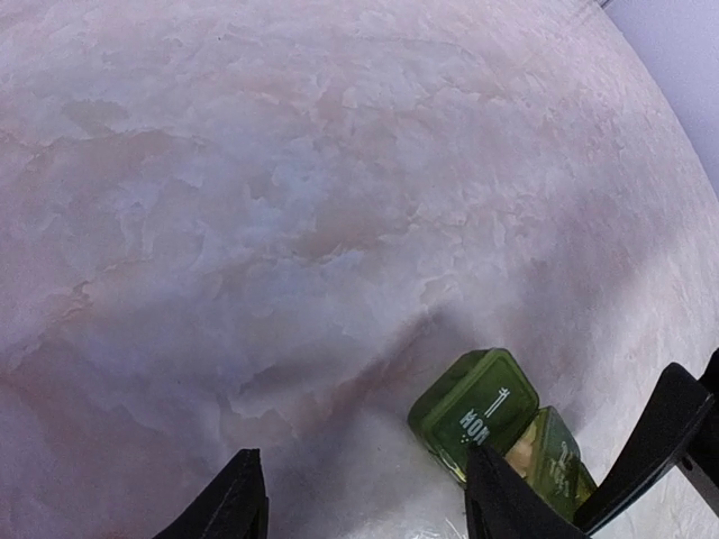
| shallower of the point at (308,279) and the point at (518,218) | the point at (308,279) |
| shallower of the point at (369,142) and the point at (621,228) | the point at (369,142) |
| shallower of the point at (558,436) and the point at (83,457) | the point at (83,457) |
| the point at (55,277) distance from lens | 9.9 cm |
| Euclidean the point at (55,277)–the point at (308,279) | 8.5 cm |
| direct distance the point at (558,436)–the point at (83,457) | 16.1 cm |
| the point at (518,218) to the point at (621,228) dist | 11.0 cm |
